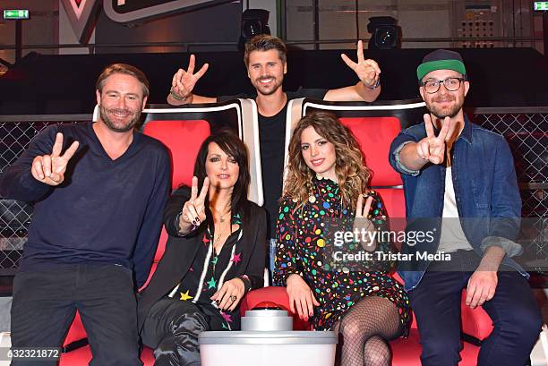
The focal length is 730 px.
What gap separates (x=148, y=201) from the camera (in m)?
2.43

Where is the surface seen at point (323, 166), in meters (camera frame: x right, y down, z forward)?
(0.17, -0.05, 2.44)

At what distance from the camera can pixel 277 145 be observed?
114 inches

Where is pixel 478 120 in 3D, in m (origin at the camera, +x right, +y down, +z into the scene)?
(1.38, -0.42, 4.92)

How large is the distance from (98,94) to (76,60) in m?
4.71

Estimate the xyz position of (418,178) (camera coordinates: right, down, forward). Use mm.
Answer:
(485, -15, 2447)

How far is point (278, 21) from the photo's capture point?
27.0ft

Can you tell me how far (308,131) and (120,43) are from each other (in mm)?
6774

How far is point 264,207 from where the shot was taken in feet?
9.14

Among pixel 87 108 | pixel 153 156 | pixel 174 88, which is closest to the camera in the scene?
pixel 153 156

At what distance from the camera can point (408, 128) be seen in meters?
2.53

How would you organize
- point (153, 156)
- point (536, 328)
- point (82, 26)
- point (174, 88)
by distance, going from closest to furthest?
point (536, 328), point (153, 156), point (174, 88), point (82, 26)

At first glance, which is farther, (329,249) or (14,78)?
(14,78)

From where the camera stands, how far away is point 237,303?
7.39ft

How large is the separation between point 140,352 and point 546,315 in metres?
1.87

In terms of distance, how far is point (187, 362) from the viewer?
2031mm

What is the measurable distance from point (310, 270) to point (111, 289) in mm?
638

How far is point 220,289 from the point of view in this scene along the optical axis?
2.26 m

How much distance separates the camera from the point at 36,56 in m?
7.24

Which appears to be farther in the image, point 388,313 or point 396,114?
point 396,114

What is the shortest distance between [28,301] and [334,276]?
946 mm

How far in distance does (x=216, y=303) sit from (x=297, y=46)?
629 cm

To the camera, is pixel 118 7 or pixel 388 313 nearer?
pixel 388 313
